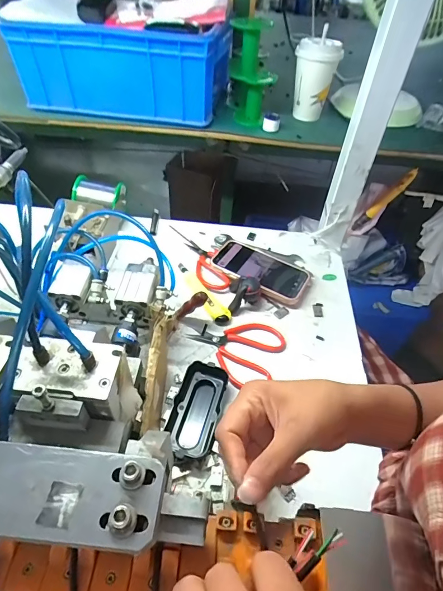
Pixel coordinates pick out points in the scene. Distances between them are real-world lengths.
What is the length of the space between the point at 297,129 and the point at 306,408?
551 millimetres

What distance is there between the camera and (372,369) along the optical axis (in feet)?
1.98

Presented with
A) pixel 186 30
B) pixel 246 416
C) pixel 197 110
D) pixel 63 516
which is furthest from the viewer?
pixel 197 110

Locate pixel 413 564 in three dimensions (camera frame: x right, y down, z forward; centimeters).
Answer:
(12.3, 17.2, 23.0)

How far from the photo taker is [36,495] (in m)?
0.17

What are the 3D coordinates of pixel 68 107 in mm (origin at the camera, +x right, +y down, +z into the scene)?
(-260, -319, 612)

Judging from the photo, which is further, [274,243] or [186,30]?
[274,243]

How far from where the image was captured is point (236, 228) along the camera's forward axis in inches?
25.73

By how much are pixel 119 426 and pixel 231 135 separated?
50.7cm

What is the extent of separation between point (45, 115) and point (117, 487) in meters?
0.65

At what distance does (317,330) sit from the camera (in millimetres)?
511

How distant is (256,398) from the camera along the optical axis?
26.3cm

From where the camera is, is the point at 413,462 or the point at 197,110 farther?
the point at 197,110

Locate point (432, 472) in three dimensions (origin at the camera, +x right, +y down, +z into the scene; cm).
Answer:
(13.9, 11.7, 23.7)

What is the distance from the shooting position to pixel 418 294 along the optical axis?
3.338ft

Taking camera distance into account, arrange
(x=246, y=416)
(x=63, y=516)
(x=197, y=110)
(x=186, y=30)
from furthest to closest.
(x=197, y=110)
(x=186, y=30)
(x=246, y=416)
(x=63, y=516)

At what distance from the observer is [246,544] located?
228mm

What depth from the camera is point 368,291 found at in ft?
3.45

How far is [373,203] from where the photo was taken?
0.86m

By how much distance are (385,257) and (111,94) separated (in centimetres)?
76.5

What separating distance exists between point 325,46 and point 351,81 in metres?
0.23

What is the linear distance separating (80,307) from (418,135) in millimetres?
657

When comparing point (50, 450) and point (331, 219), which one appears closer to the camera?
point (50, 450)
